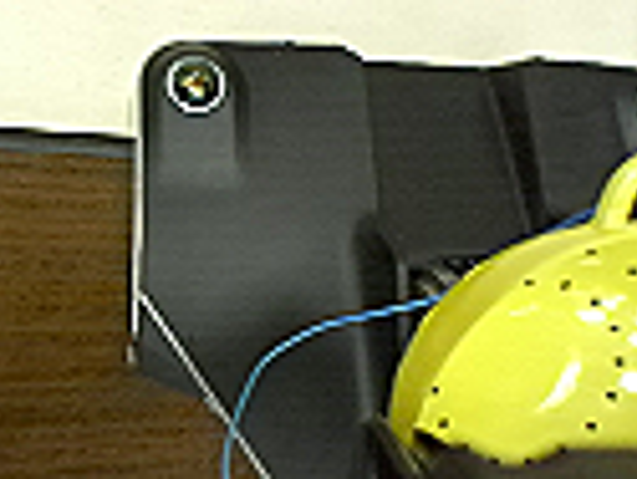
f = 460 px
Prompt: Kindly provide the distance between point (x=588, y=185) and point (x=170, y=328).
A: 0.475 m
B: 0.164 m
C: 0.279 m
Response: A

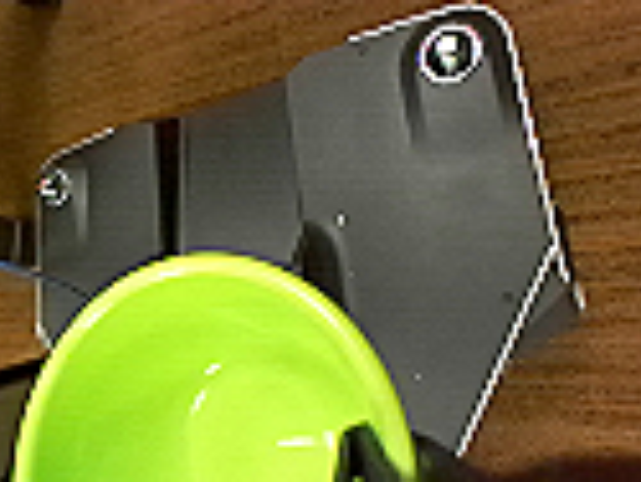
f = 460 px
Prompt: Kindly provide the distance between point (x=479, y=69) and point (x=453, y=392).
A: 0.440 m
B: 0.987 m
C: 0.659 m
D: 0.293 m
Response: D

